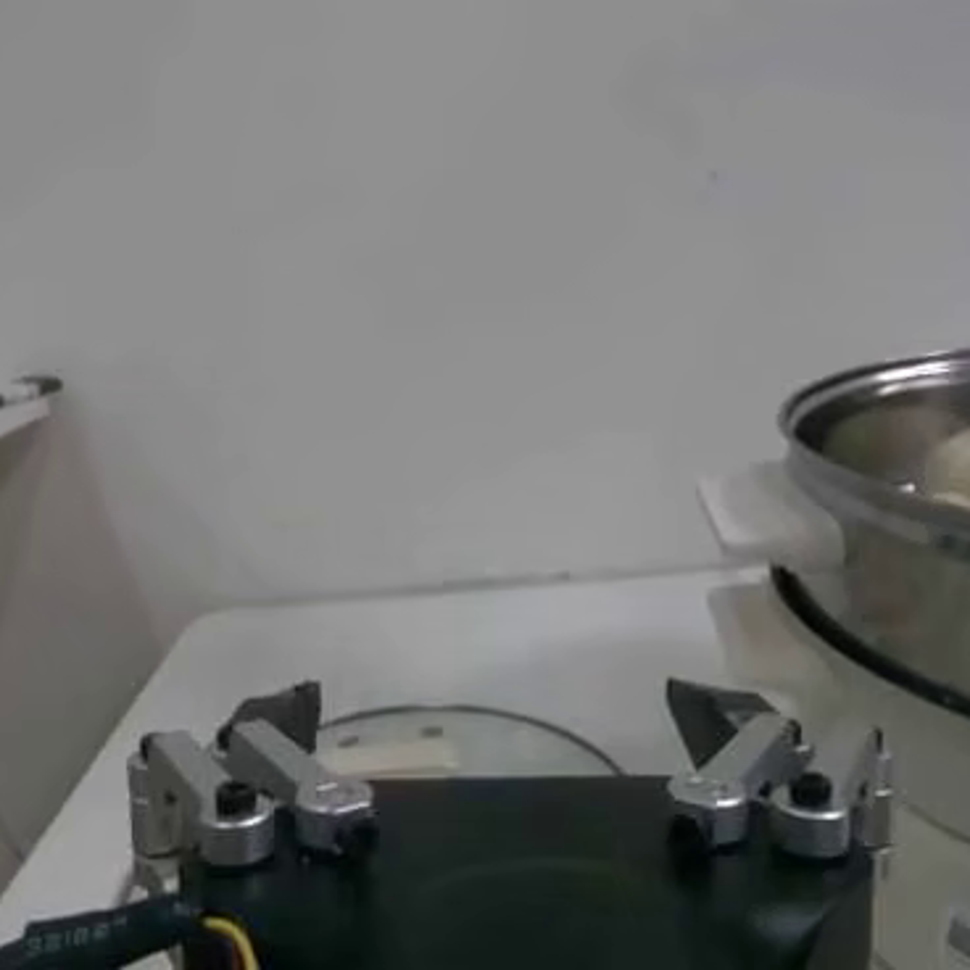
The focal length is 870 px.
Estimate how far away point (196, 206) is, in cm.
68.7
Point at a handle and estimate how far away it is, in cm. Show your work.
Position in the image: (773, 531)
Edges: (710, 516), (831, 516)
Size in pixels = 831 − 710 = 121 px
True size ≈ 4.7 cm
Depth = focal length × true size ÷ size in pixels = 870 × 4.7 ÷ 121 = 33.8 cm
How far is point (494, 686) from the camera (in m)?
0.614
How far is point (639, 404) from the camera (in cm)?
71.7
